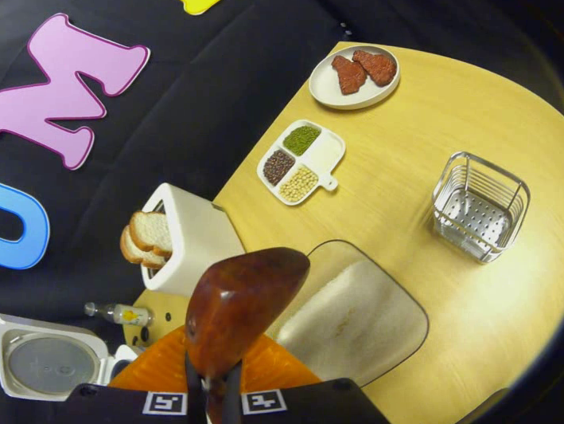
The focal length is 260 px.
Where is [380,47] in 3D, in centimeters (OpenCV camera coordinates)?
(22.2, -34.3, 36.5)

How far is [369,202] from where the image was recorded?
1.206ft

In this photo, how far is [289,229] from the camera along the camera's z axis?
1.446 ft

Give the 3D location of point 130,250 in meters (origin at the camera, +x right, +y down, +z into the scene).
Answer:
(-0.233, 0.071, 0.345)

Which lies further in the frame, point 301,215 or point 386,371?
point 301,215

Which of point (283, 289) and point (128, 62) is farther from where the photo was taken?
point (128, 62)

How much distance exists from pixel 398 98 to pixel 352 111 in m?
0.098

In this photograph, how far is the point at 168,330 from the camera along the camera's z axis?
0.527 meters

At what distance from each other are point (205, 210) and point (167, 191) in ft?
0.279

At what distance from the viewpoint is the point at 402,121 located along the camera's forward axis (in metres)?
0.363

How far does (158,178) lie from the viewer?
1.871ft

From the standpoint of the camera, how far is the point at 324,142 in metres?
0.442

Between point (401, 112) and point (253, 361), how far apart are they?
0.433 m

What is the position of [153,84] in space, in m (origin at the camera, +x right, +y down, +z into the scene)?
(-0.263, -0.328, 0.451)

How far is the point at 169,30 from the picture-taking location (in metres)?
0.397

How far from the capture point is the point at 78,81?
34.2cm

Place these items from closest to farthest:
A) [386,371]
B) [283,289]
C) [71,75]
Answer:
[283,289], [386,371], [71,75]

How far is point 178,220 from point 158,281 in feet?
0.380

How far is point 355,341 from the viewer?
0.288m

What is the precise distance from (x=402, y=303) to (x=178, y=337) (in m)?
0.275

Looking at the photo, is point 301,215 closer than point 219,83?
Yes

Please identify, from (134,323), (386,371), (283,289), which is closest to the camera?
(283,289)

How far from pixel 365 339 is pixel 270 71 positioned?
69.1cm
